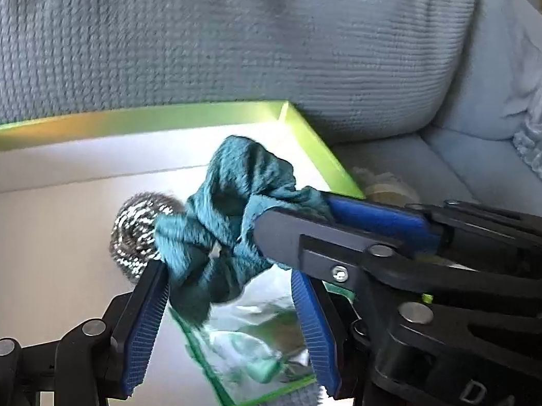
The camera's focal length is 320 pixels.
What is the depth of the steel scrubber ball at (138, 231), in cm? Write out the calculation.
Actual span ≈ 5.4 cm
Edge pixels: (118, 268), (160, 192)
Span in the image = √((160 − 118)² + (268 − 192)²) = 87 px
Depth = focal length × actual span / span in the image = 320 × 5.4 / 87 = 19.9 cm
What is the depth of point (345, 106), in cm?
29.2
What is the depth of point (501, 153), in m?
0.480
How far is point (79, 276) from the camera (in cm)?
19.4
